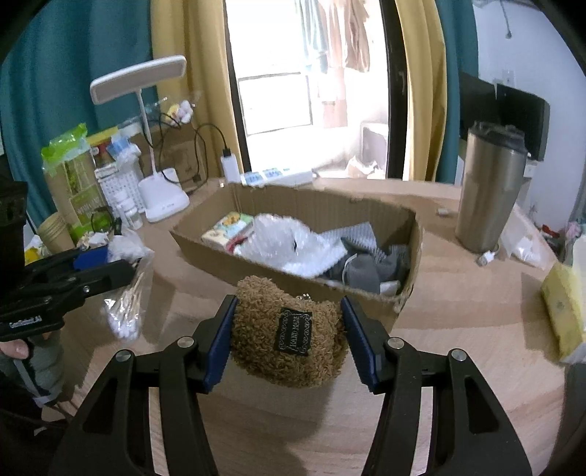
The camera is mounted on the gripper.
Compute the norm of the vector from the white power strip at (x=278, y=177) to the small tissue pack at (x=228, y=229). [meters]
The distance is about 0.190 meters.

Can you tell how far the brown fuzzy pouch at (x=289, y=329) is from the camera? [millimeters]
The camera is 99 millimeters from the brown fuzzy pouch at (x=289, y=329).

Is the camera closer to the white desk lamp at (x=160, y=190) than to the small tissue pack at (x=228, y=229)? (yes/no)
no

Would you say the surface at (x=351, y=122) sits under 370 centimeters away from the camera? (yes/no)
yes

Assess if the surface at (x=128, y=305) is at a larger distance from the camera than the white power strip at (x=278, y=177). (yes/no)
no

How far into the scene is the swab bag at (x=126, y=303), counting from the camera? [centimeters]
About 13.3 centimeters from the camera.

